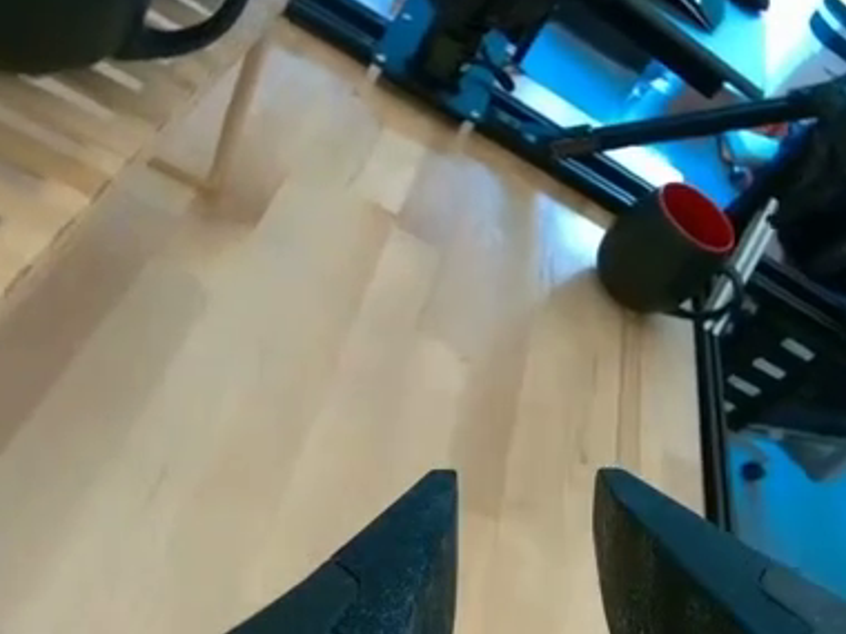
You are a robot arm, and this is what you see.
Question: Judging by the image, how wide do you think the red-lined dark mug at (669, 241) is?
Answer: 5 inches

Question: What's the camera depth reading for the red-lined dark mug at (669, 241)?
Answer: 25 inches

